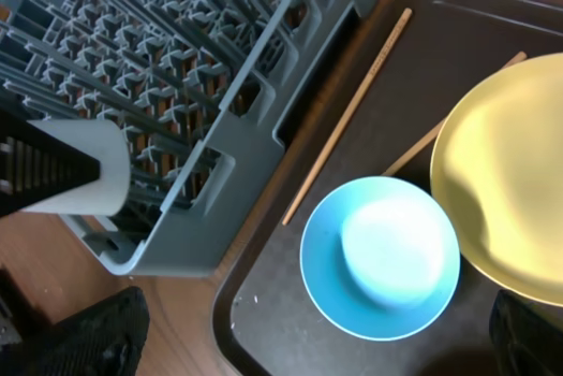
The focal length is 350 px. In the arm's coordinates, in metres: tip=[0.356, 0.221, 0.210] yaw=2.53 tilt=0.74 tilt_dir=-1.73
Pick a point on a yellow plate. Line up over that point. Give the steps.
Yellow plate: pixel (545, 170)
Spot straight below the gripper: (410, 288)
Offset right in the picture ≈ 0.106 m
Offset up in the picture ≈ 0.089 m
Picture right, in the arm's axes = (cos(yaw), sin(yaw)) = (cos(2.53), sin(2.53)) = (-0.819, 0.574)
Picture up, in the arm's axes = (-sin(yaw), cos(yaw)) = (-0.574, -0.819)
Move = offset right · picture right + offset up · picture up = 0.106 · (-0.819, 0.574) + 0.089 · (-0.574, -0.819) = (-0.138, -0.012) m
New position = tip + move = (0.356, 0.221) + (-0.138, -0.012) = (0.218, 0.209) m
Length of the move = √((-0.138)² + (-0.012)²) = 0.139 m
Lined up before moving (within 0.02 m)? 0.139 ≥ 0.02, so no
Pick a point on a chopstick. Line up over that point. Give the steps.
Chopstick: pixel (340, 128)
Spot straight below the gripper: (410, 288)
Offset right in the picture ≈ -0.057 m
Offset up in the picture ≈ 0.148 m
Picture right, in the arm's axes = (cos(yaw), sin(yaw)) = (cos(2.53), sin(2.53)) = (-0.819, 0.574)
Picture up, in the arm's axes = (-sin(yaw), cos(yaw)) = (-0.574, -0.819)
Move = offset right · picture right + offset up · picture up = -0.057 · (-0.819, 0.574) + 0.148 · (-0.574, -0.819) = (-0.038, -0.154) m
New position = tip + move = (0.356, 0.221) + (-0.038, -0.154) = (0.318, 0.067) m
Length of the move = √((-0.038)² + (-0.154)²) = 0.159 m
Lined up before moving (within 0.02 m)? 0.159 ≥ 0.02, so no
